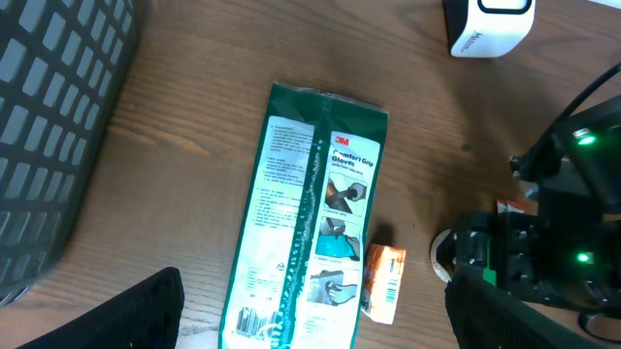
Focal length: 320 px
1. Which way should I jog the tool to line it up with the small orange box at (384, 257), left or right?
right
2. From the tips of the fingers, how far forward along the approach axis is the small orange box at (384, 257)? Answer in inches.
about 7.2 in
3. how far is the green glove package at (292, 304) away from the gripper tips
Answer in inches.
about 9.3 in
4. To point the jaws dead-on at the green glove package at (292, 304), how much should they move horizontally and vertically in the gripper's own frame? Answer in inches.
left by 0.8 in, down by 7.1 in
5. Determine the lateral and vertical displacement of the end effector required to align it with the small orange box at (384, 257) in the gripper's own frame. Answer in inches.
right by 2.9 in, down by 5.7 in
